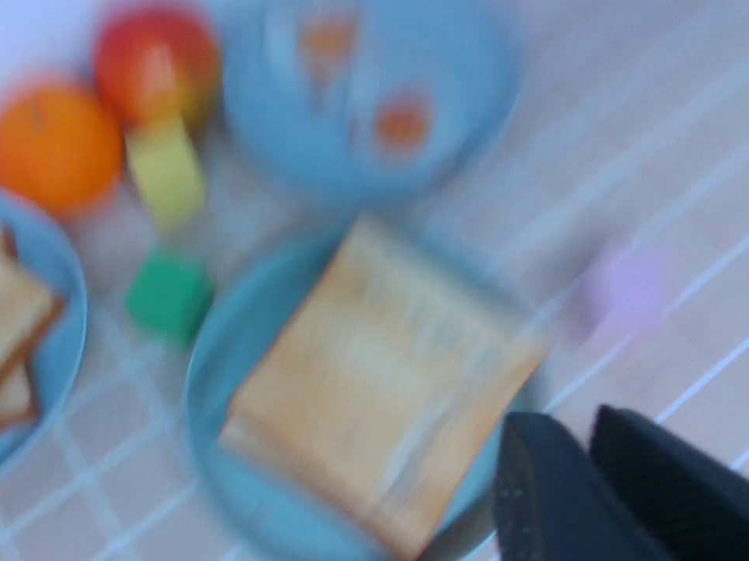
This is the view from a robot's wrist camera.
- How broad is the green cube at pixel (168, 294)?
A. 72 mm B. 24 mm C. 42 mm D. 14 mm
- C.
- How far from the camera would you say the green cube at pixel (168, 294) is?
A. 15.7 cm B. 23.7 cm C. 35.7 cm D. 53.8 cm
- C.
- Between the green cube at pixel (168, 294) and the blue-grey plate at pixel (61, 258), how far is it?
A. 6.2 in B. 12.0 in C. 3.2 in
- C.
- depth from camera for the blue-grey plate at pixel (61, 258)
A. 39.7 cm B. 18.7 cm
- A.
